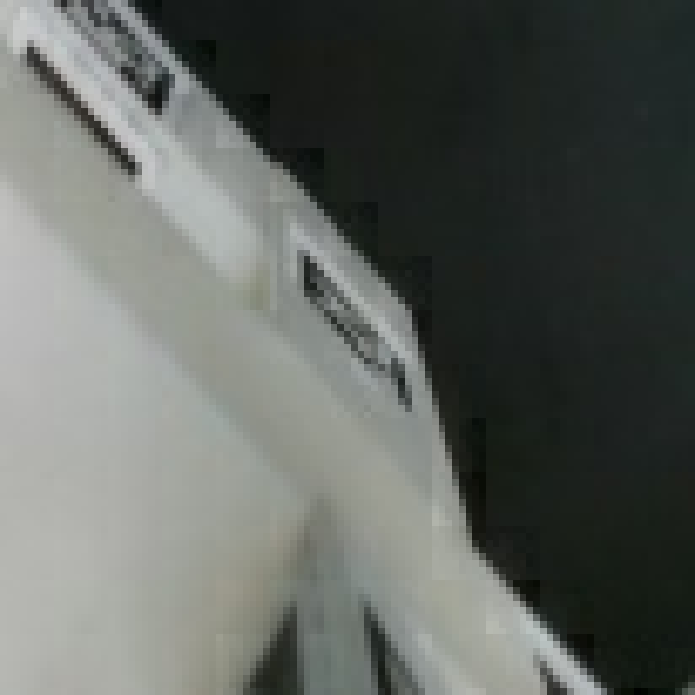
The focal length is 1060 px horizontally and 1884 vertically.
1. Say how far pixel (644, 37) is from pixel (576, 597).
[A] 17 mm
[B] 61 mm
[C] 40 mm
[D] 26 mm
B
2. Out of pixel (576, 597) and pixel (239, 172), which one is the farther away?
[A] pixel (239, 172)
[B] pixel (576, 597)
B
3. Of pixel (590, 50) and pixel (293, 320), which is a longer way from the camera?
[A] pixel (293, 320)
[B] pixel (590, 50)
B
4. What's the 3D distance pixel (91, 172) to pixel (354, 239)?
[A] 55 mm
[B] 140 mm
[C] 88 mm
C
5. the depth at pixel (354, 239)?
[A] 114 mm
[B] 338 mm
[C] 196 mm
C
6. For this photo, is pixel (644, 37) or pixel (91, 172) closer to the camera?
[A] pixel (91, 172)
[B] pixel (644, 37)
A
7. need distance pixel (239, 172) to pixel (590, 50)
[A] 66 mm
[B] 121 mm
A
